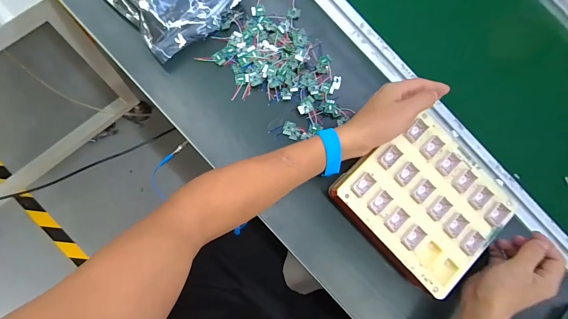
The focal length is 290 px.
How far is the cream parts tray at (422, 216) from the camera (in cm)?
39.7
